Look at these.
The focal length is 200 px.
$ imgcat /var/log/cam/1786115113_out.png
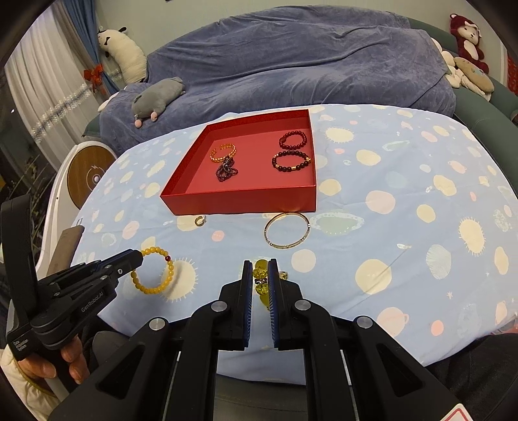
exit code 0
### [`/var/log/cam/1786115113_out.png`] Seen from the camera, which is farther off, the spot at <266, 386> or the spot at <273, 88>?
spot at <273, 88>

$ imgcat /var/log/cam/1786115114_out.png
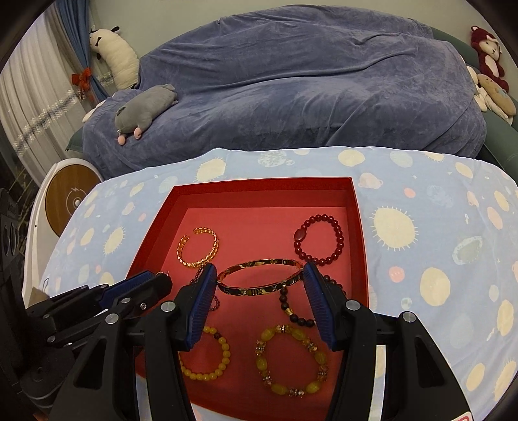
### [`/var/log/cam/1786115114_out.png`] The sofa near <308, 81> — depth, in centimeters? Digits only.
74.9

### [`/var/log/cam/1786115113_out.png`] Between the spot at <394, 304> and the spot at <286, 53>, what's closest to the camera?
spot at <394, 304>

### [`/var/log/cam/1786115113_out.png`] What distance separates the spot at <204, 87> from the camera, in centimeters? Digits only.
113.5

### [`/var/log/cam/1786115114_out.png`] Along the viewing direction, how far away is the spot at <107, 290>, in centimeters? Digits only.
11.4

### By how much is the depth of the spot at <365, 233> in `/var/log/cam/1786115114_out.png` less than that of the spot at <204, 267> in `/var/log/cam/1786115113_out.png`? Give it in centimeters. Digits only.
4.6

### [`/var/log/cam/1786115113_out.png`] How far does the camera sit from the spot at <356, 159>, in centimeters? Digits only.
31.7

